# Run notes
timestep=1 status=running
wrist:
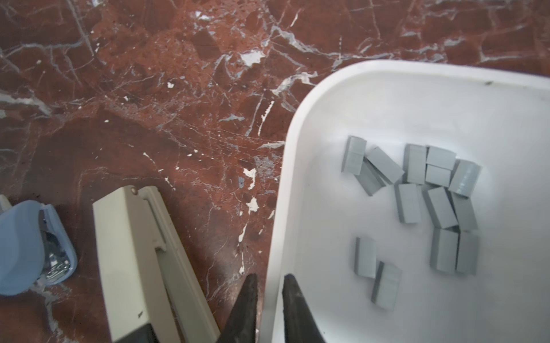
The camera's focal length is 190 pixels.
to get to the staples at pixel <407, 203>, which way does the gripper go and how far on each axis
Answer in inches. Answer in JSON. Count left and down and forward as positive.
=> {"left_in": -4, "down_in": 0, "forward_in": 2}
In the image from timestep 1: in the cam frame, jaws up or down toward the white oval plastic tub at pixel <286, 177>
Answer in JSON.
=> {"answer": "up"}
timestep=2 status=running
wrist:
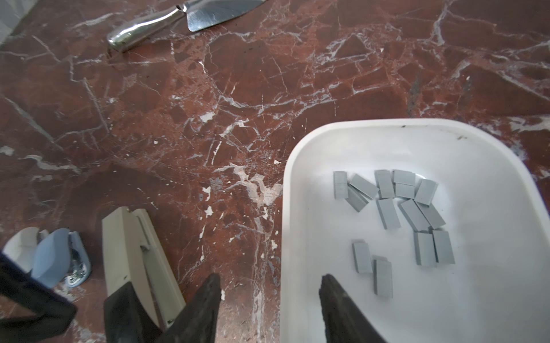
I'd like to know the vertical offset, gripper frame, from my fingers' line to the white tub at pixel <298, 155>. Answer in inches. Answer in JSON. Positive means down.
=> {"down_in": -1}
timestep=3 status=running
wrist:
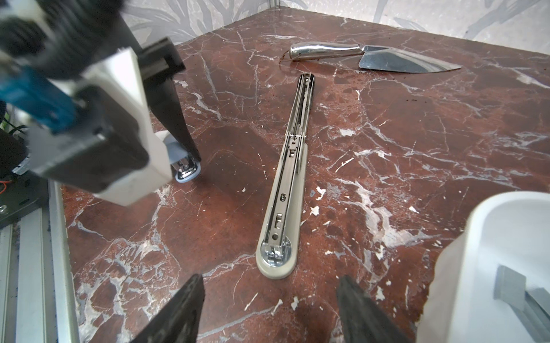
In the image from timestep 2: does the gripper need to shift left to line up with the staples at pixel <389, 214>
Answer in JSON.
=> {"answer": false}
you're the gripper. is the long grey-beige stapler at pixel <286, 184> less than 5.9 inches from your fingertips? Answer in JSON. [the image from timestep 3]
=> {"answer": true}
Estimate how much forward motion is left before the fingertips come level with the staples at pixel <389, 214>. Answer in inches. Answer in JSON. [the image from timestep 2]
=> {"answer_in": 3}
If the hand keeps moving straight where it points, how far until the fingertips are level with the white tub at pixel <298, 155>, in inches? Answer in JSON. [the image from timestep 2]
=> {"answer_in": 3}
